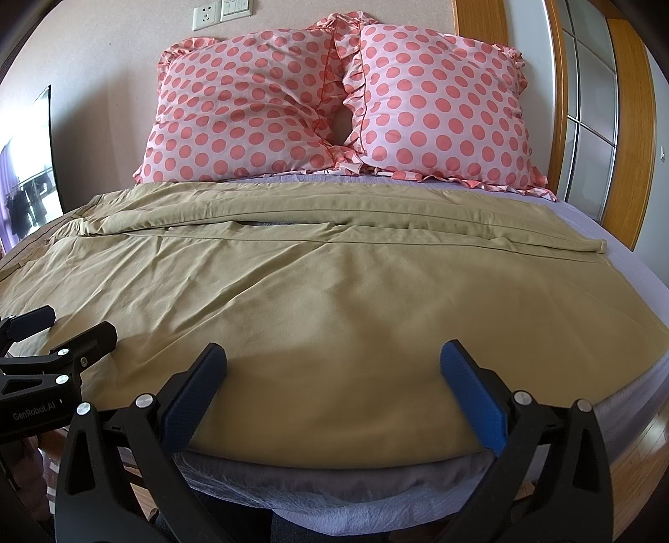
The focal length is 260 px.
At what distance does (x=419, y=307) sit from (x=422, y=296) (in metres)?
0.011

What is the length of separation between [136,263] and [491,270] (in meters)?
0.314

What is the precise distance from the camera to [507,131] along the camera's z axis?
35.5cm

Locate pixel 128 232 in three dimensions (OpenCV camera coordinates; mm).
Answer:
(-268, -52, 255)

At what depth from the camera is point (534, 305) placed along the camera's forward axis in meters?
0.140

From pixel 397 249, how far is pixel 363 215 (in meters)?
0.053

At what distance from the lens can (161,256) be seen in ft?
0.666

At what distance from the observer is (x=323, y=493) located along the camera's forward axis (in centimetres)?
6.6

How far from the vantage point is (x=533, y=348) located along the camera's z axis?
0.110 meters

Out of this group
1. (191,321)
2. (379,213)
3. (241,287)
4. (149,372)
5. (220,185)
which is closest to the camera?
(149,372)

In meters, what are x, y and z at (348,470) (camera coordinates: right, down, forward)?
(0.005, 0.072, 0.073)

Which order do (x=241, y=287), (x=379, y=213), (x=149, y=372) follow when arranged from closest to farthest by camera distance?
1. (x=149, y=372)
2. (x=241, y=287)
3. (x=379, y=213)

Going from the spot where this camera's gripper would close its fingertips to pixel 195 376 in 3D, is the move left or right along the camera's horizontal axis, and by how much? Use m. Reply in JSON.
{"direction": "left", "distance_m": 0.052}

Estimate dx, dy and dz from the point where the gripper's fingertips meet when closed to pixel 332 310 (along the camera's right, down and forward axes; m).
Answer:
(-0.002, -0.015, 0.016)

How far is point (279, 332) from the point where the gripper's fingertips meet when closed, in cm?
3.0

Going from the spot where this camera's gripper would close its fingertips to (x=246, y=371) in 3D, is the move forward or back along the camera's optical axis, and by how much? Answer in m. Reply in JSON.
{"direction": "back", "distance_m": 0.021}

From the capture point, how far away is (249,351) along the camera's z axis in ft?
0.390

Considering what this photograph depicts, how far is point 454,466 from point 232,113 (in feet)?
1.871

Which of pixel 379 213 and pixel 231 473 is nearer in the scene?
pixel 231 473

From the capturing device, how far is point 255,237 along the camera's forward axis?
224mm

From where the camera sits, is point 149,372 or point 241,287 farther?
point 241,287

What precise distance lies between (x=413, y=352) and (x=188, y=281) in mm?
160

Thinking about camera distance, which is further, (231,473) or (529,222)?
(529,222)

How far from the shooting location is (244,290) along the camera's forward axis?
0.163 meters

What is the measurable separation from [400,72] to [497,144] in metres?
0.223

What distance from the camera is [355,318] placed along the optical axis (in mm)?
140

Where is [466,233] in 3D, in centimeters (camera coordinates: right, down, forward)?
(13.0, -3.8, 22.8)
